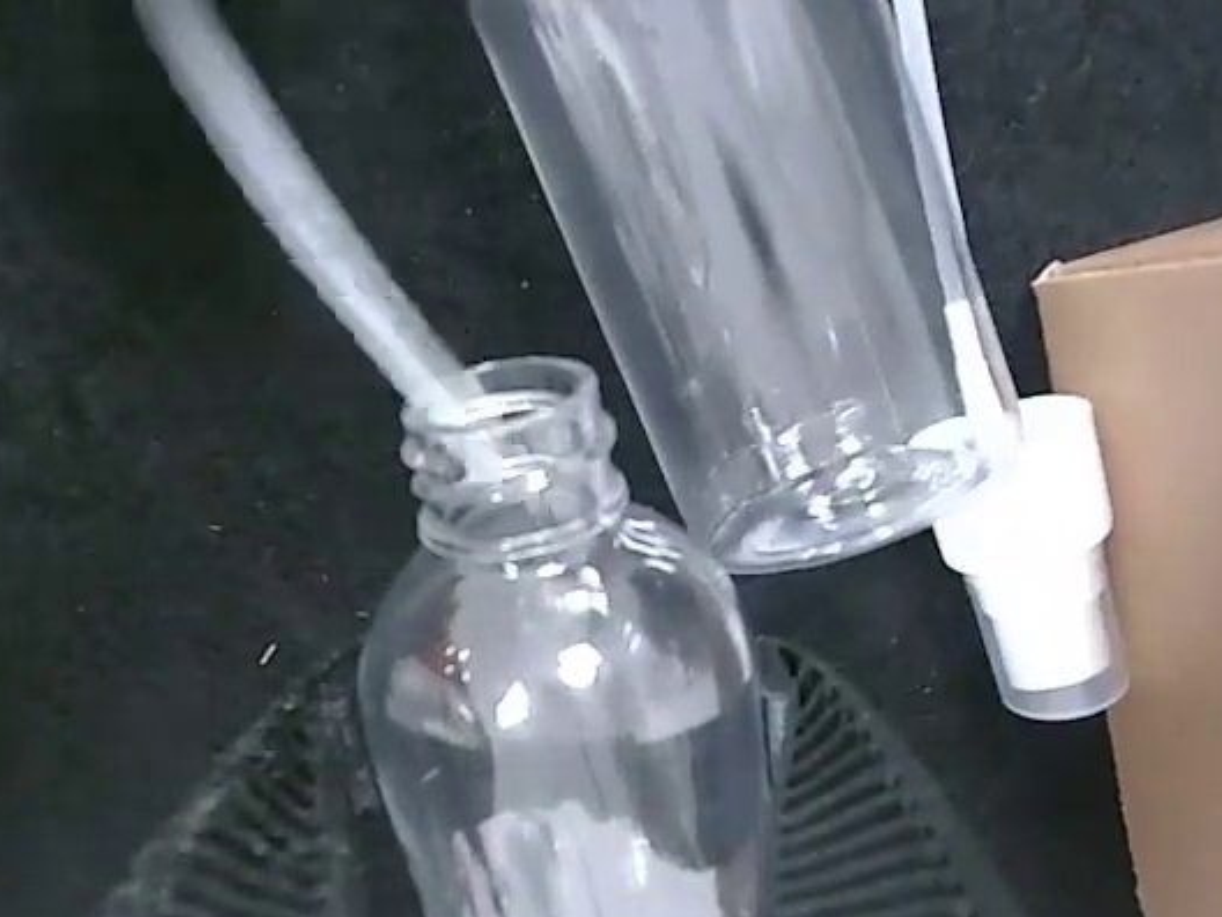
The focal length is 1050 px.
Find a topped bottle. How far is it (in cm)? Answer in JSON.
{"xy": [739, 167], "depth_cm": 12.3}
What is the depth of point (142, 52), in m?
0.13
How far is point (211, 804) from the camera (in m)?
0.10
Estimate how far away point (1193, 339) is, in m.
0.11
